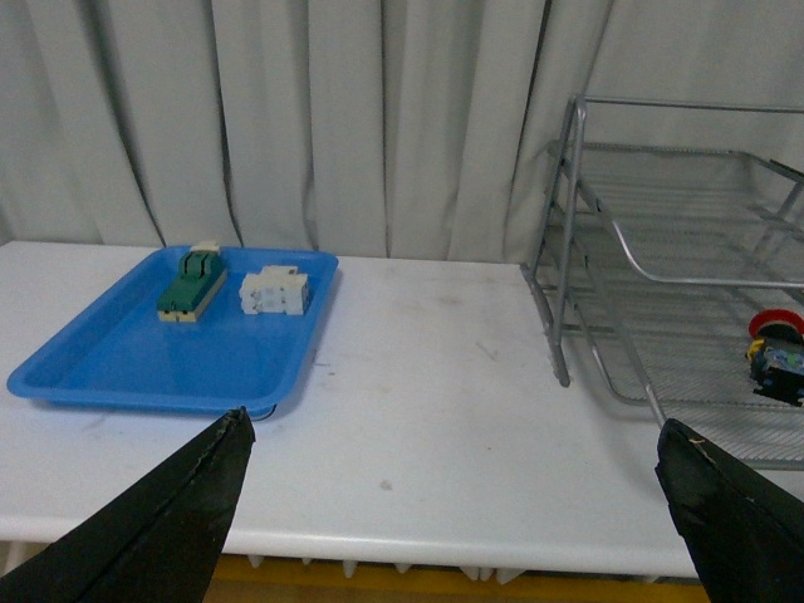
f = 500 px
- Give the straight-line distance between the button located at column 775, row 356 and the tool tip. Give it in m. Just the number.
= 0.381
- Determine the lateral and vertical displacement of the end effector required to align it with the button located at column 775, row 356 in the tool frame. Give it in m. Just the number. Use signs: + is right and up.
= 0.271, -0.146
